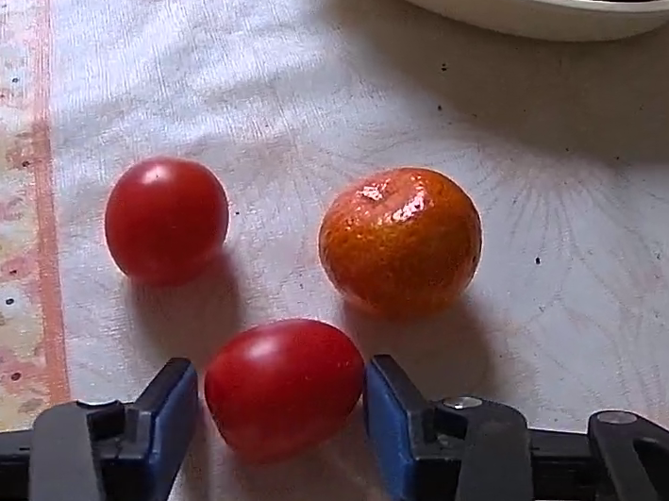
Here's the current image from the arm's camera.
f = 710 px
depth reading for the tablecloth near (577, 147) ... 21.4 centimeters.
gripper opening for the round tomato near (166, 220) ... 3.2 centimeters.
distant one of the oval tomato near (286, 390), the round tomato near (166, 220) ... The round tomato.
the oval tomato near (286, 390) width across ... 3.5 centimeters.
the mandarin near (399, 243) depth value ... 16.0 centimeters.
